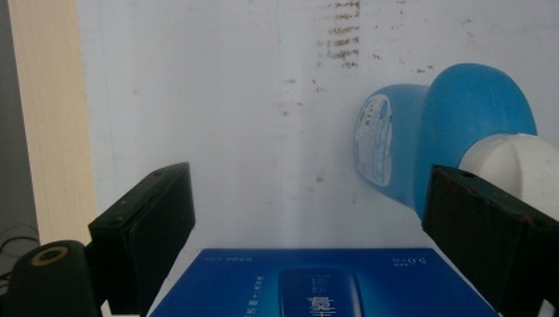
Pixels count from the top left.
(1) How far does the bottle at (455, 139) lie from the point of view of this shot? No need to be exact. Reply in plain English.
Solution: The camera is 121 millimeters from the bottle at (455, 139).
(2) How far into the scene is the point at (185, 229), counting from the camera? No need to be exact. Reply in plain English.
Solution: Depth: 91 millimeters.
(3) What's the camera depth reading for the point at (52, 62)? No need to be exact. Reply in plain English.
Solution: Depth: 290 millimeters.
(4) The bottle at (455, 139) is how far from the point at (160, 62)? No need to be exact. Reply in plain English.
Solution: The distance is about 270 millimeters.
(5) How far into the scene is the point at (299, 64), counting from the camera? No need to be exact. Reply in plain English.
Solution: The camera is 282 millimeters from the point at (299, 64).
